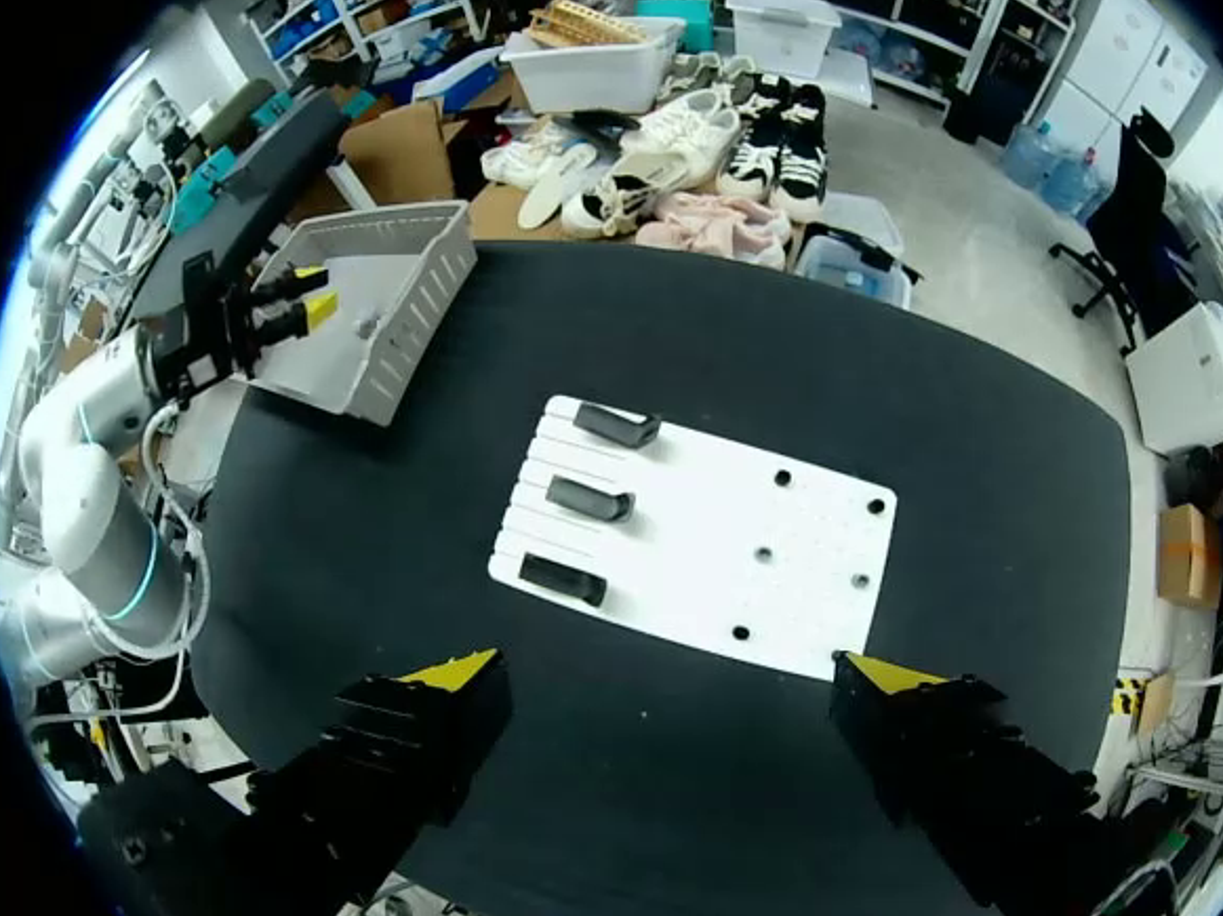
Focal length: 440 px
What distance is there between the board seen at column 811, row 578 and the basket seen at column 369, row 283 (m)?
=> approximately 0.600 meters
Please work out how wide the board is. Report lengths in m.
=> approximately 0.160 meters
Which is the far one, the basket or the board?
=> the basket
